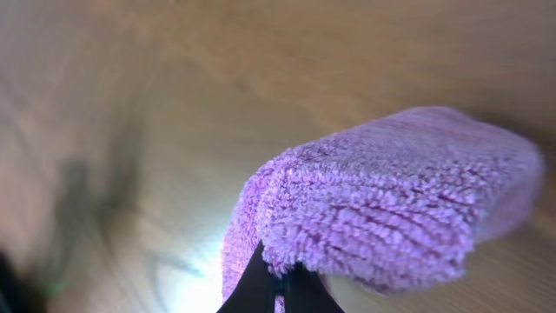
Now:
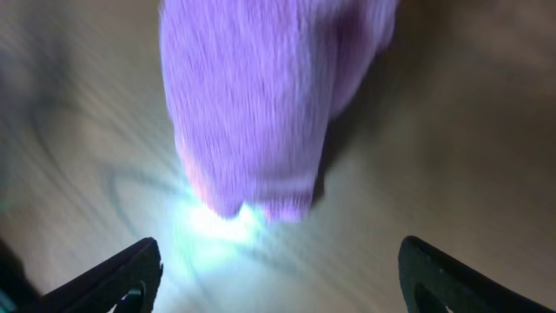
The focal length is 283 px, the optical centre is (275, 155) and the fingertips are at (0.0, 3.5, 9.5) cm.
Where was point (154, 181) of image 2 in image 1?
[187, 267]
